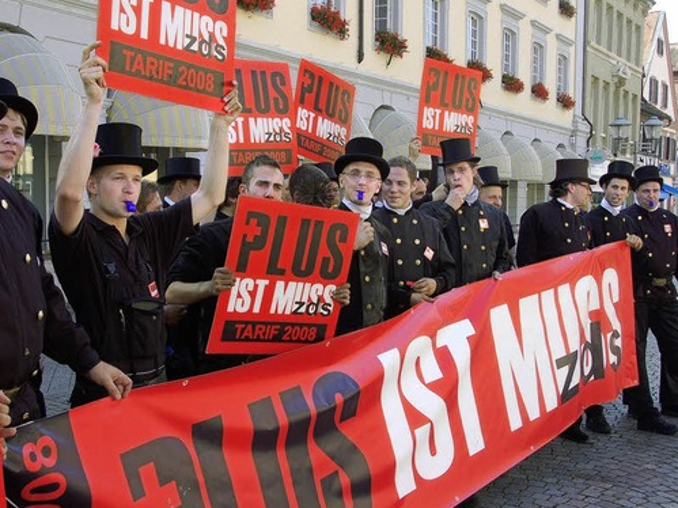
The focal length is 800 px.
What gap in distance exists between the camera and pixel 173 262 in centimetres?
420

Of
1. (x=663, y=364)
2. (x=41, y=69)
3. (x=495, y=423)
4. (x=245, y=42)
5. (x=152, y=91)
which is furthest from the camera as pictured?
(x=245, y=42)

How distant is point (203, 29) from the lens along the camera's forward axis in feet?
12.8

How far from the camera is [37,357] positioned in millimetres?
2761

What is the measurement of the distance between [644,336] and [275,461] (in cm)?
433

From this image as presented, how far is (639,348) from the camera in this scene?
6586 millimetres

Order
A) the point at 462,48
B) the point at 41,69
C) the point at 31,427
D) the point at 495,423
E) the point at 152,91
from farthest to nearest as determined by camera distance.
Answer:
the point at 462,48 > the point at 41,69 > the point at 495,423 > the point at 152,91 > the point at 31,427

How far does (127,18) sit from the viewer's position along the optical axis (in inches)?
137

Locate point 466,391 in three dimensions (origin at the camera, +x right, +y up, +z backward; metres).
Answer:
(0.71, -0.77, -4.53)

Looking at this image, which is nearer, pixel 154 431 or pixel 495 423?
pixel 154 431

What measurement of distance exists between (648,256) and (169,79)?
4658mm

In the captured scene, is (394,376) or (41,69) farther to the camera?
(41,69)

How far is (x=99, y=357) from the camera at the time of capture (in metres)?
3.25

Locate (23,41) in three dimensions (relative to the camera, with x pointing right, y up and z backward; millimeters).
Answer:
(-3788, 2556, -9503)

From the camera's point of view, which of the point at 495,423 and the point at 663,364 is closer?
the point at 495,423

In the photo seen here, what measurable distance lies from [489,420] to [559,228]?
7.88ft

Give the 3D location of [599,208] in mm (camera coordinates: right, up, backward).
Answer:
(2249, 393, -7030)

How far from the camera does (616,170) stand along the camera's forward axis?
721 centimetres

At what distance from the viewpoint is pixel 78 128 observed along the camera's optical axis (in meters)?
2.99

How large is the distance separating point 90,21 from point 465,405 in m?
9.05

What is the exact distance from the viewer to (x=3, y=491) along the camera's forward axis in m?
2.34

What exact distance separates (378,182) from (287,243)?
127 centimetres

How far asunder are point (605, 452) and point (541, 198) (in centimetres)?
2509
